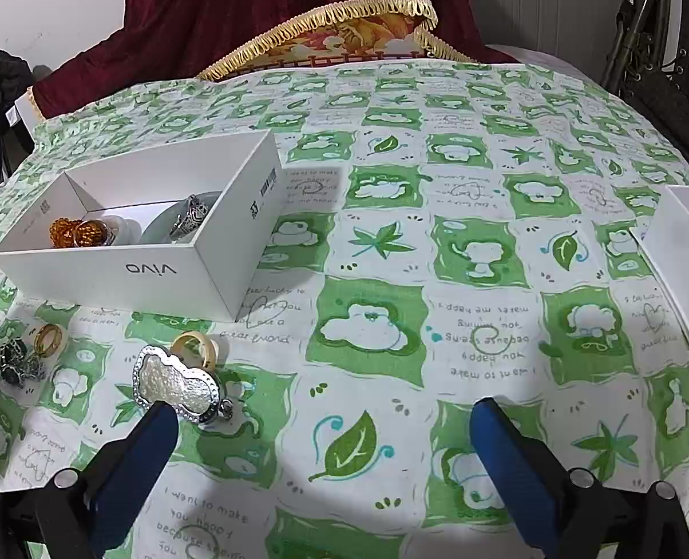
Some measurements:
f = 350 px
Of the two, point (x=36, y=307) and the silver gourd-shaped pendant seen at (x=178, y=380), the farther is point (x=36, y=307).
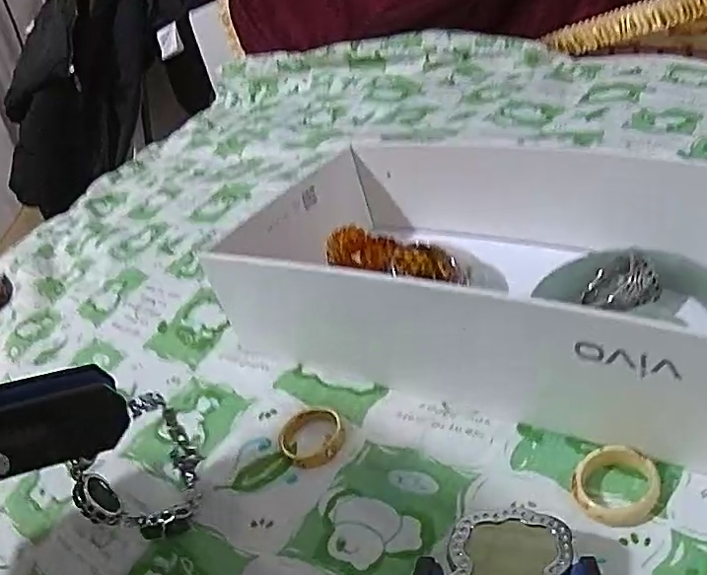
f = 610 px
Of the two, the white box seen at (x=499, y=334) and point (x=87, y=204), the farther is point (x=87, y=204).
